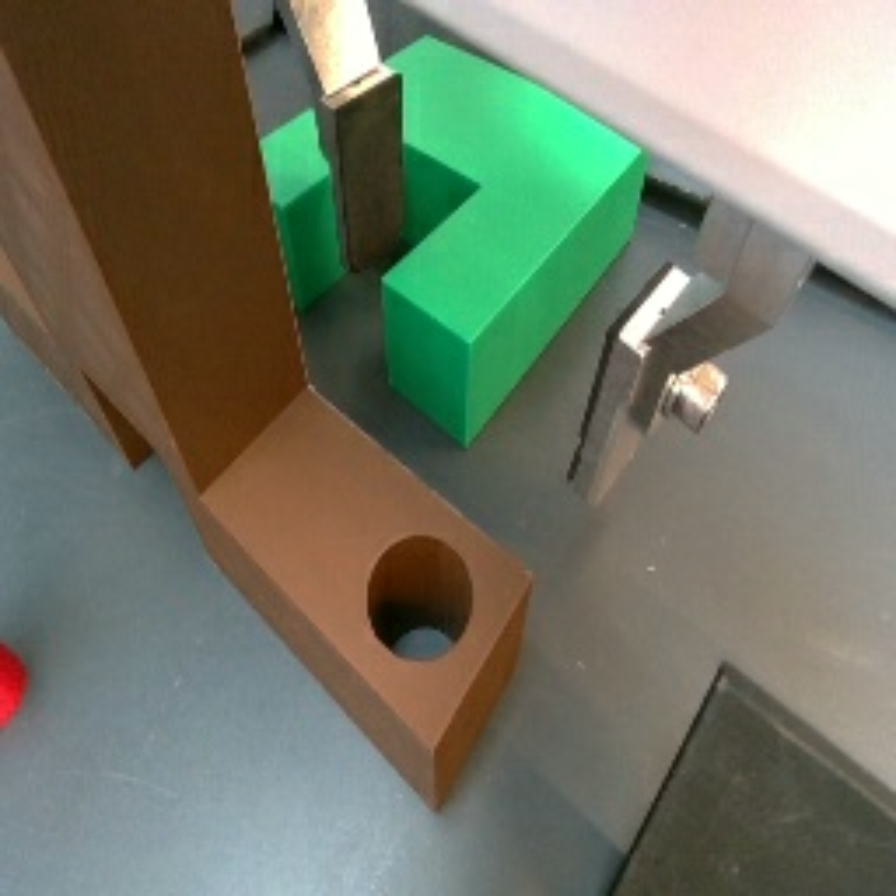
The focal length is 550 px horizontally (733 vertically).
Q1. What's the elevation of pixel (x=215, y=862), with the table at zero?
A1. Its height is 0.0 cm.

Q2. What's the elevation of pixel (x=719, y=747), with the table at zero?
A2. Its height is 3.3 cm.

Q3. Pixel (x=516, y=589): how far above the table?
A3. It's 3.1 cm up.

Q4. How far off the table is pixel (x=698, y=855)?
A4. Its height is 2.2 cm.

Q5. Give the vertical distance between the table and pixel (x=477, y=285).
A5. It's 3.0 cm up.

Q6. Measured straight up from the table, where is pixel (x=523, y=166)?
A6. Its height is 2.9 cm.

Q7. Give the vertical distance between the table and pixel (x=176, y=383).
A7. Its height is 5.1 cm.

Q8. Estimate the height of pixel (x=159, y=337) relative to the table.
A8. It's 5.9 cm up.

